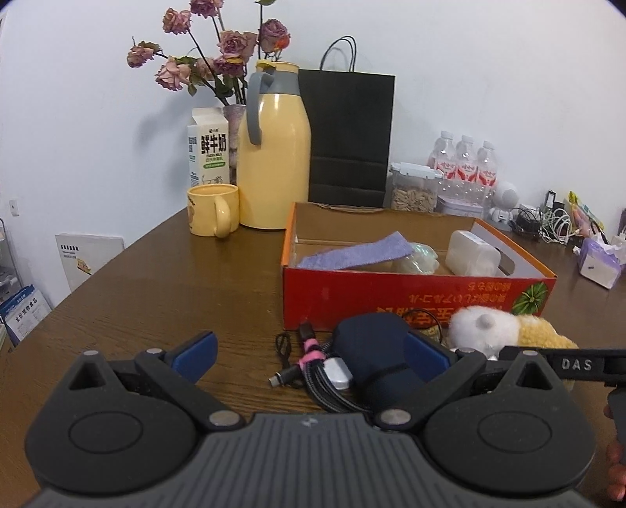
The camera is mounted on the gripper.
Which object lies further away from the lens, the red cardboard box seen at column 415, row 297 or the dark blue pouch seen at column 376, row 348? the red cardboard box
Say which is more distant from the camera: the black paper bag seen at column 348, row 133 or the surface at column 520, row 270. the black paper bag seen at column 348, row 133
Depth reading at the surface at column 183, row 186? Roughly is fine. about 777 millimetres
Work out how far the dark blue pouch seen at column 376, row 348 is from the yellow thermos seen at column 274, row 156. Roughly is fine. about 382 millimetres
Which lies at a shorter distance from the camera: the purple cloth seen at column 352, row 256 or the yellow thermos seen at column 274, row 156? the purple cloth
Checking: how far is the milk carton seen at column 207, row 152 from my camera right now? Roughly is fine. about 557 millimetres
